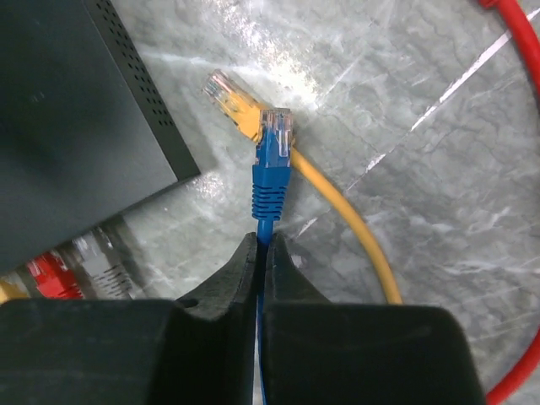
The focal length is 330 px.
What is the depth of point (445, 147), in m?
0.137
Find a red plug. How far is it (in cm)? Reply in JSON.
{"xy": [55, 278], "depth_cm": 15.3}
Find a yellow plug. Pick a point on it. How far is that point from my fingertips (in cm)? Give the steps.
Where the fingertips would meet: at (264, 242), depth ≈ 14.9 cm
Yellow plug: at (239, 105), depth ≈ 13.2 cm
Forward = object depth − fingertip depth = 13.2 − 14.9 = -1.7 cm
Right of the fingertips ≈ -1.0 cm
Down from the fingertips ≈ -5.6 cm
Straight-line distance = √(forward² + right² + down²) = √((-1.7)² + (-1.0)² + (-5.6)²) = 5.9 cm
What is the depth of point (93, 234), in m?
0.146
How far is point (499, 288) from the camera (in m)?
0.146
